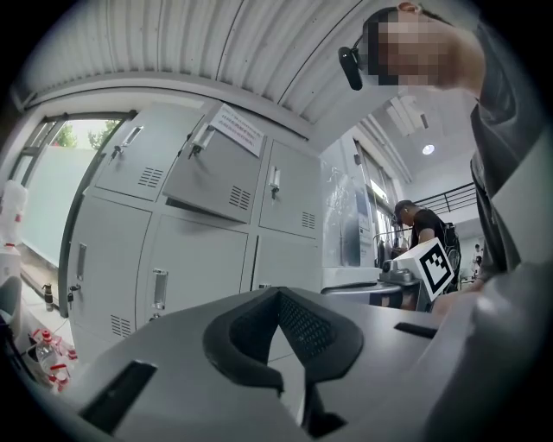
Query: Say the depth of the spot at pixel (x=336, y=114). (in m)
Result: Somewhere near 1.087 m.
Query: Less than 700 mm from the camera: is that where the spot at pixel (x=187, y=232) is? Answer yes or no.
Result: yes
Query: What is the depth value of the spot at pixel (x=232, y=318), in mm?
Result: Somewhere near 61 mm.
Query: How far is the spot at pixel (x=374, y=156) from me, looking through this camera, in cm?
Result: Around 377.3 cm.
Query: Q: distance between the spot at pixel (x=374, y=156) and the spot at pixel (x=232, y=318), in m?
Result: roughly 5.700 m
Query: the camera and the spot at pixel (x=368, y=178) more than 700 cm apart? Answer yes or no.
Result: no
